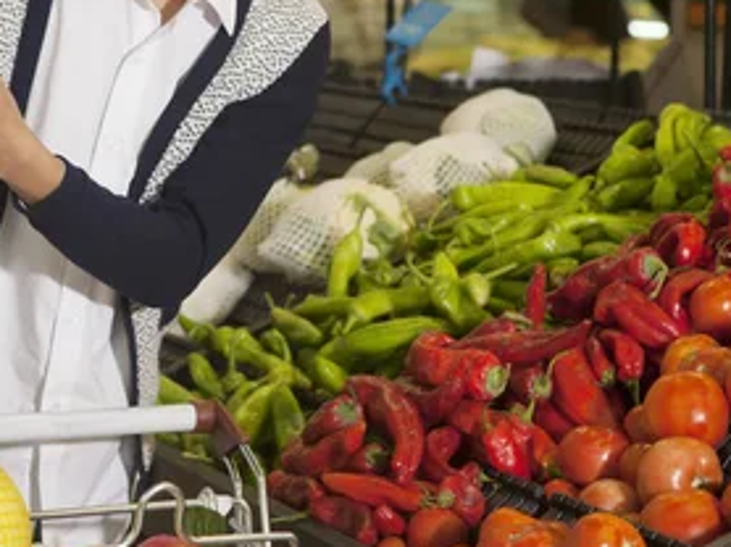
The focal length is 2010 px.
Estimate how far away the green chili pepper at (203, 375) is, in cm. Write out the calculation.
Edges: (191, 352), (222, 398)
True size ~ 10.1 cm
Size in the image = sqrt((222 - 191)**2 + (398 - 352)**2) = 55 px
Depth = focal length * true size / size in the image = 2010 * 10.1 / 55 = 369.1 cm
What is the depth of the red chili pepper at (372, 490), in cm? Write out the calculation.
Edges: (320, 480), (424, 501)
True size ~ 14.8 cm
Size in the image = sqrt((424 - 320)**2 + (501 - 480)**2) = 106 px
Depth = focal length * true size / size in the image = 2010 * 14.8 / 106 = 280.6 cm
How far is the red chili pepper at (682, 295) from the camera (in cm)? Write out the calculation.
Edges: (705, 269), (679, 324)
True size ~ 9.1 cm
Size in the image = sqrt((705 - 679)**2 + (324 - 269)**2) = 61 px
Depth = focal length * true size / size in the image = 2010 * 9.1 / 61 = 299.9 cm
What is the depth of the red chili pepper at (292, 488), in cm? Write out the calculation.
Edges: (267, 480), (324, 493)
True size ~ 8.5 cm
Size in the image = sqrt((324 - 267)**2 + (493 - 480)**2) = 58 px
Depth = focal length * true size / size in the image = 2010 * 8.5 / 58 = 294.6 cm
